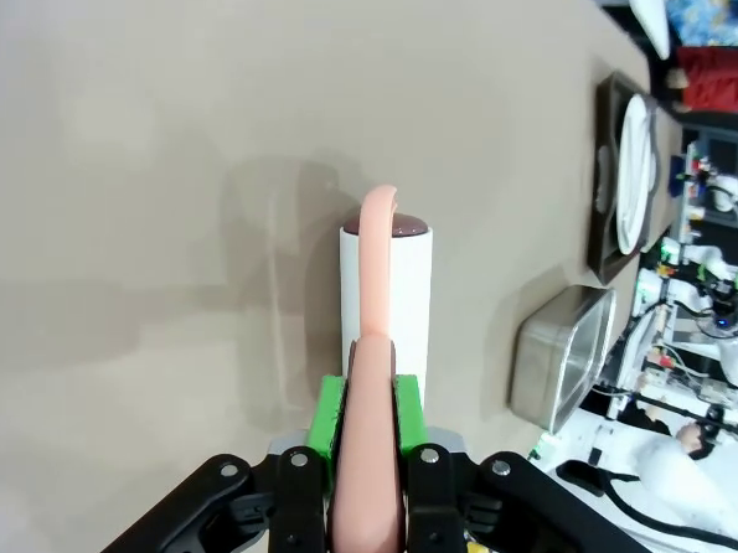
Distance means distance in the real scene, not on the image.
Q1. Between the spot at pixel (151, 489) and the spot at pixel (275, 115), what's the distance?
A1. around 172mm

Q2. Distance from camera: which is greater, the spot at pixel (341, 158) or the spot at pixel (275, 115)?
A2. the spot at pixel (341, 158)

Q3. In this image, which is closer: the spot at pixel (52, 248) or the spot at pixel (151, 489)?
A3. the spot at pixel (52, 248)

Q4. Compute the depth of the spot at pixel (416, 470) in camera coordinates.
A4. around 98mm

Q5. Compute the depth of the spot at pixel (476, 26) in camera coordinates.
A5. around 271mm

